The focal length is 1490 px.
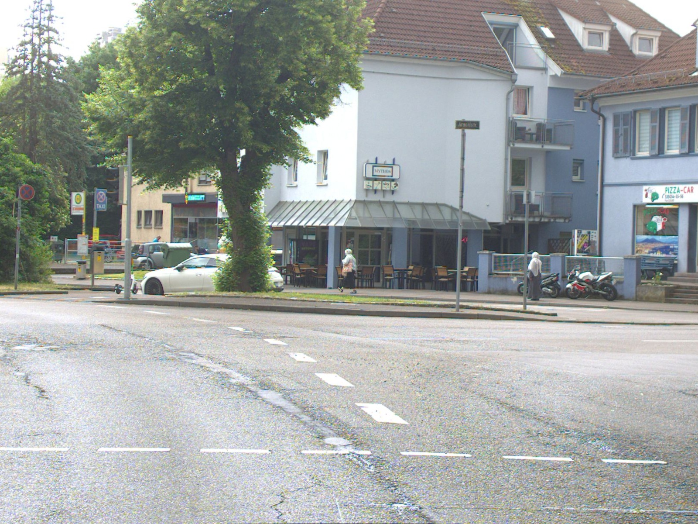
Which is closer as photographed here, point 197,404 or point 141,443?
point 141,443

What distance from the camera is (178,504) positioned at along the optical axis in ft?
27.9

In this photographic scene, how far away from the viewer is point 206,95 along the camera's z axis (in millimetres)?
38856

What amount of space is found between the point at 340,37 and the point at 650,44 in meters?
32.5

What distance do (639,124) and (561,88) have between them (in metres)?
7.41

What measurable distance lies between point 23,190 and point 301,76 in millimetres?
9853

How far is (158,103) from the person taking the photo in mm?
38437

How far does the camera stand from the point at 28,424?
471 inches

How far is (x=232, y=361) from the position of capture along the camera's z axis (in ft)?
59.6

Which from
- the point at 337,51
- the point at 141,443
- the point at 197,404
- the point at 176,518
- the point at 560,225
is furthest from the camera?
the point at 560,225

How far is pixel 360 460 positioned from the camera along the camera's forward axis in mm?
10174

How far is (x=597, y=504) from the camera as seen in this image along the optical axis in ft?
29.0

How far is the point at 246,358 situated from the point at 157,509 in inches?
410

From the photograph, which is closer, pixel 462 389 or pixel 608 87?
pixel 462 389

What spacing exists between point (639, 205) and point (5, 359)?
3864 centimetres

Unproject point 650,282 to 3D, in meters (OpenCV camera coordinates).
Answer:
(9.74, 0.64, 48.40)

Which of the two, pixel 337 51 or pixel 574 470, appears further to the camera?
pixel 337 51

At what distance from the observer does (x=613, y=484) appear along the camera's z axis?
9598mm

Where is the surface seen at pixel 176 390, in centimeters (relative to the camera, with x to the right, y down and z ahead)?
(-169, 125, 1467)

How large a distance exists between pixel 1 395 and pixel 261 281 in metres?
24.8

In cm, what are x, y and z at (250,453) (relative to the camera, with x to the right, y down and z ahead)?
(-69, 134, 1049)

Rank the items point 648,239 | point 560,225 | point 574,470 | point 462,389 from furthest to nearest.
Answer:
point 560,225, point 648,239, point 462,389, point 574,470

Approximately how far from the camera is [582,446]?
11438 millimetres
